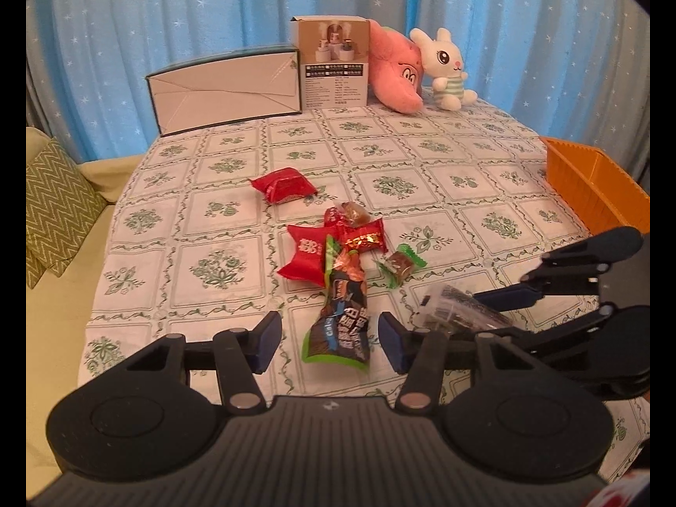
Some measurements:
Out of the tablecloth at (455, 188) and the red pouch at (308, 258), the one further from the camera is the tablecloth.
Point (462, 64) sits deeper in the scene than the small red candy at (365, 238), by 23 centimeters.
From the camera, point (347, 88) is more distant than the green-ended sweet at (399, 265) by 27 centimeters.
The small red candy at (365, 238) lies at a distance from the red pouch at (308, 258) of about 6 centimeters.
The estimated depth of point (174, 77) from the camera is 39 centimeters.
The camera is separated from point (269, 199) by 29 centimeters.
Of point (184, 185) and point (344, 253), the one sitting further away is point (184, 185).
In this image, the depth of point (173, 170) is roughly 36 centimeters.
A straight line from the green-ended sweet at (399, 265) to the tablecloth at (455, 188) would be 17 centimeters long.
